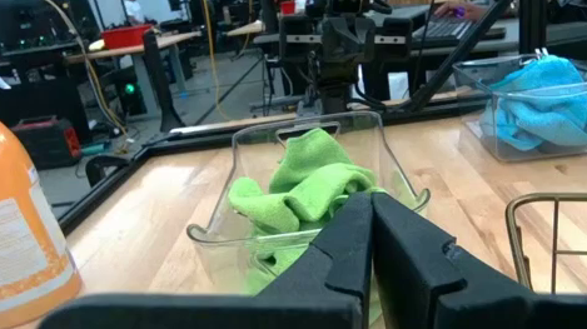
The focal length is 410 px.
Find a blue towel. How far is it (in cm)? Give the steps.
Position in the image: (547, 114)
Edge pixels: (533, 61), (541, 142)
Apparent size = √((541 − 533)² + (142 − 61)²) = 81 px
Physical size ≈ 11.1 cm
Distance from the camera = focal length × physical size / apparent size = 410 × 11.1 / 81 = 56.2 cm
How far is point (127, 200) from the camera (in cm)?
61.5
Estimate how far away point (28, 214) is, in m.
0.361
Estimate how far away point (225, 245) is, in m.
0.269
